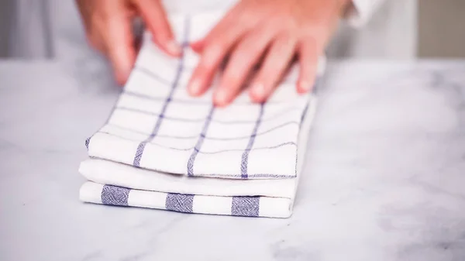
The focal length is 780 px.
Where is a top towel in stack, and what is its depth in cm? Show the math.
Pixel: (196, 141)
Edges: (94, 134), (305, 148)
Size in the image = √((305 − 94)² + (148 − 134)²) = 211 px
Physical size ≈ 17.0 cm
Depth = focal length × physical size / size in the image = 780 × 17.0 / 211 = 62.8 cm
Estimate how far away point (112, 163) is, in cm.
62.1
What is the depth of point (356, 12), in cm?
84.4
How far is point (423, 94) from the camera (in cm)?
77.8
